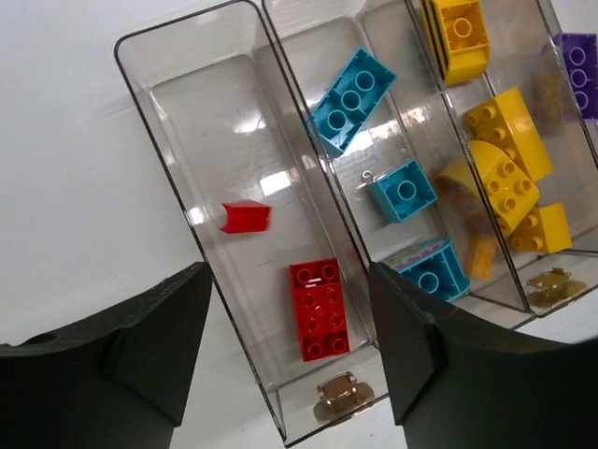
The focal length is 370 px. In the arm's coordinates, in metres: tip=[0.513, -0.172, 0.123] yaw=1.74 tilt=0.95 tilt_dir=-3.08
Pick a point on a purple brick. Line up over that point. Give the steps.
Purple brick: pixel (577, 47)
Spot straight below the gripper: (271, 262)
Offset right in the image ≈ 0.219 m
Offset up in the image ≈ 0.151 m
Image right, in the arm's axes = (cos(yaw), sin(yaw)) = (cos(1.74), sin(1.74)) = (-0.168, 0.986)
Image up, in the arm's axes = (-sin(yaw), cos(yaw)) = (-0.986, -0.168)
Move = offset right * image right + offset up * image up = 0.219 * (-0.168, 0.986) + 0.151 * (-0.986, -0.168) = (-0.186, 0.191) m
Target = tip + move = (0.513, -0.172) + (-0.186, 0.191) = (0.327, 0.019) m
Length of the move = sqrt((-0.186)^2 + 0.191^2) = 0.267 m
Lined up before moving (within 0.02 m)? 0.267 >= 0.02, so no
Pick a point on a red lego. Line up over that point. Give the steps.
Red lego: pixel (319, 301)
Spot straight below the gripper: (271, 262)
Offset right in the image ≈ 0.028 m
Offset up in the image ≈ -0.024 m
Image right, in the arm's axes = (cos(yaw), sin(yaw)) = (cos(1.74), sin(1.74)) = (-0.168, 0.986)
Image up, in the arm's axes = (-sin(yaw), cos(yaw)) = (-0.986, -0.168)
Move = offset right * image right + offset up * image up = 0.028 * (-0.168, 0.986) + (-0.024) * (-0.986, -0.168) = (0.019, 0.032) m
Target = tip + move = (0.513, -0.172) + (0.019, 0.032) = (0.532, -0.140) m
Length of the move = sqrt(0.019^2 + 0.032^2) = 0.037 m
Lined up before moving (within 0.02 m)? 0.037 >= 0.02, so no
